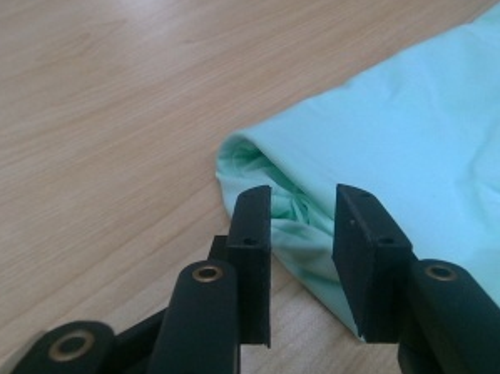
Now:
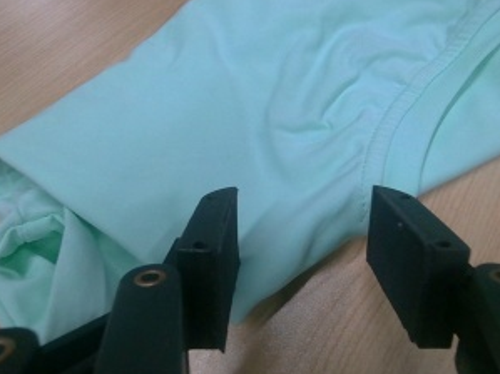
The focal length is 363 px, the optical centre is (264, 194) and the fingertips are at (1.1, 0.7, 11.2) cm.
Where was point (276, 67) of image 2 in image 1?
[483, 129]
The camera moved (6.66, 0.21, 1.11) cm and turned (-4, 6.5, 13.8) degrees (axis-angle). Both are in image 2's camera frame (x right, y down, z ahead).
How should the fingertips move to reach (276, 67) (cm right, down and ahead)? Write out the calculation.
Match in image 1: (483, 129)
Lens distortion: small
Corrected for the turn = (483, 129) rotated by (4, -6.5, -13.8) degrees = (411, 63)
Disparity in x = 411 - 276 = 135 px
Pixels from centre = 411 - 264 = 147 px
Depth = (focal length * move right - pixels from centre * move ahead) / disparity = (363 * 6.66 - 147 * 1.11) / 135 = (2417.58 - 163.17) / 135 = 2254.41 / 135 = 16.7 cm
Right of the camera = (x - centre x) * depth / focal length = (276 - 264) * 16.7 / 363 = 0.6 cm
Down from the camera = (y - centre y) * depth / focal length = (67 - 194) * 16.7 / 363 = -5.8 cm
From the fingertips = (right, down, depth) - fingertips = (0.6, -5.8, 16.7) - (1.1, 0.7, 11.2) = (-0.5, -6.5, 5.5) cm
Is that point where the fingertips would close? no
